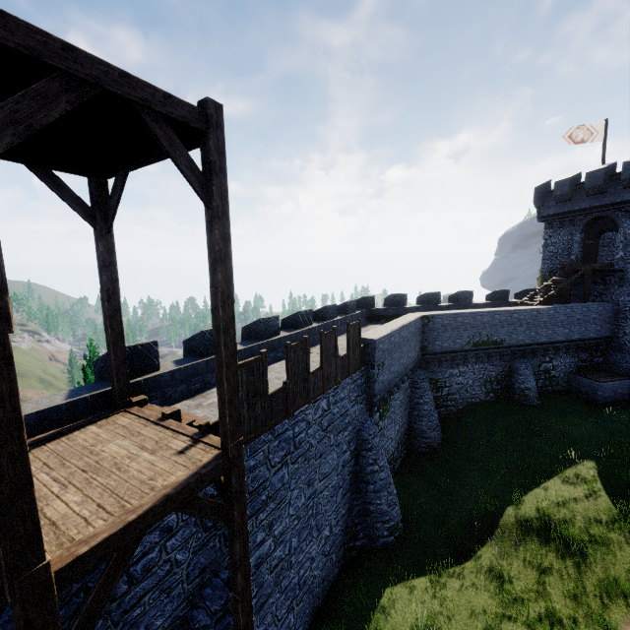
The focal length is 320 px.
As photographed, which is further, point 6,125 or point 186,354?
point 186,354

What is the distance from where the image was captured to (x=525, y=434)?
18.9 m

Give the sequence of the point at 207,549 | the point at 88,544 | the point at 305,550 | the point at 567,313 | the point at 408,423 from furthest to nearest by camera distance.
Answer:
1. the point at 567,313
2. the point at 408,423
3. the point at 305,550
4. the point at 207,549
5. the point at 88,544

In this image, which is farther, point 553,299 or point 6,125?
point 553,299

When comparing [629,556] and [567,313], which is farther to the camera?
[567,313]

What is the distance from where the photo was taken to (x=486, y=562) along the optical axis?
12211mm

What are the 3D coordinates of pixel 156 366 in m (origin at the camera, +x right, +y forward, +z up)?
(-4.89, 9.70, -1.59)

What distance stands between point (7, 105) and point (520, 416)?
25.5 metres

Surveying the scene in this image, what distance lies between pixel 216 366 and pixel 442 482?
1657 centimetres

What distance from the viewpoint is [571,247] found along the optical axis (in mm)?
27219

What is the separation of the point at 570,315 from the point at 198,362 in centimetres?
2596

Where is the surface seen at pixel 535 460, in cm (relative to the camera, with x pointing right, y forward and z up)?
(1161, 1662, -766)

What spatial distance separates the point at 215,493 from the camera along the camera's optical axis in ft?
23.1

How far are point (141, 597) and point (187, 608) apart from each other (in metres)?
1.44

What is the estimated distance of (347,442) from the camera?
42.4 feet

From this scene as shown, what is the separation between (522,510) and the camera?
13625 millimetres

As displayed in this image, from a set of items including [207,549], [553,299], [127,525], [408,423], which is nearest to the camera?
[127,525]

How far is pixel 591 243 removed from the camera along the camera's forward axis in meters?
26.3

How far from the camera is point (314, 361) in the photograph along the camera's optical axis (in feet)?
46.1

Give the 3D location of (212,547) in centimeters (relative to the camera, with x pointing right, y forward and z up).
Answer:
(-231, 707, -522)

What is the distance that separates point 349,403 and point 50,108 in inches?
470

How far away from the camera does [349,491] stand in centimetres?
1337

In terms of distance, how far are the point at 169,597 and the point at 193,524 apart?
1281mm
